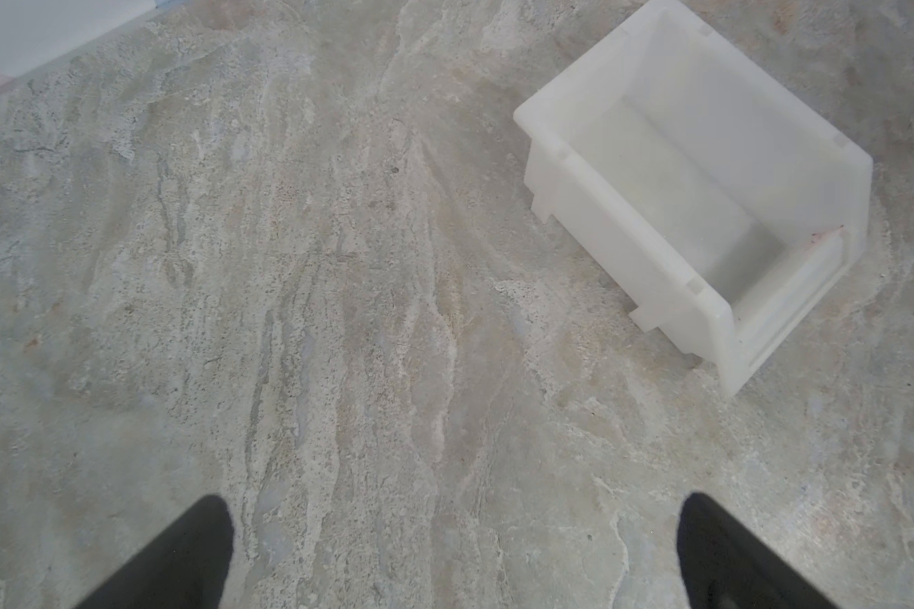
the white bin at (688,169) along-axis offset from fingertips = 23.3 cm.
left/right shift for the white bin = Right by 15.3 cm.
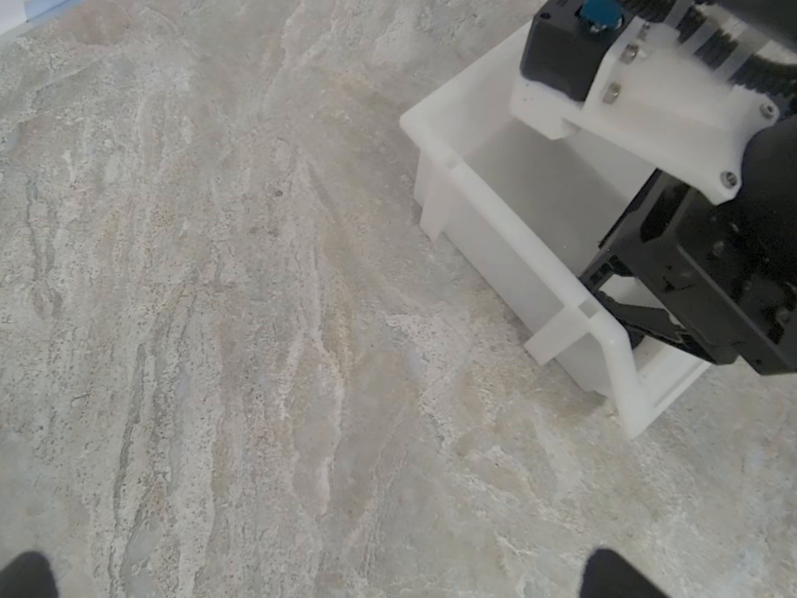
the white bin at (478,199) along-axis offset from fingertips = 17.8 cm.
left/right shift for the white bin = Right by 7.4 cm.
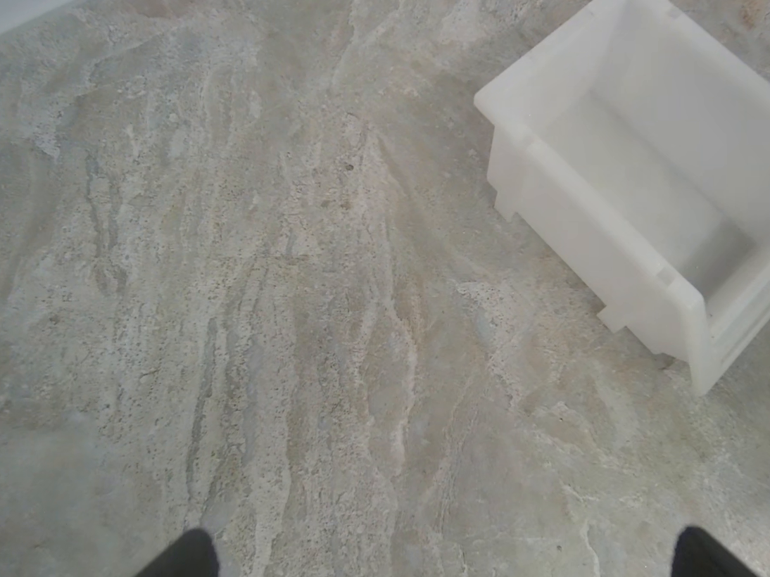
the white bin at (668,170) along-axis offset from fingertips = 23.3 cm.
left/right shift for the white bin = Right by 14.0 cm.
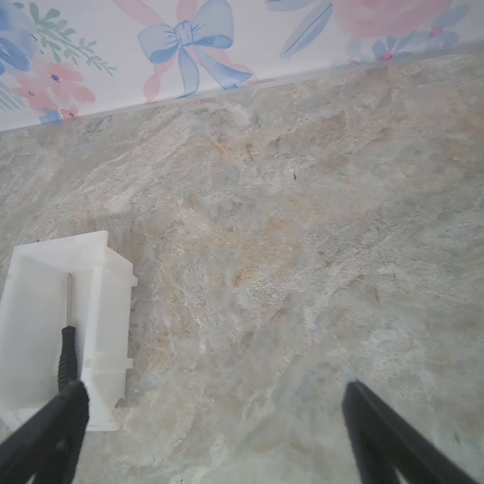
the white bin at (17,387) along-axis offset from fingertips = 12.7 cm.
left/right shift for the white bin = Left by 22.1 cm.
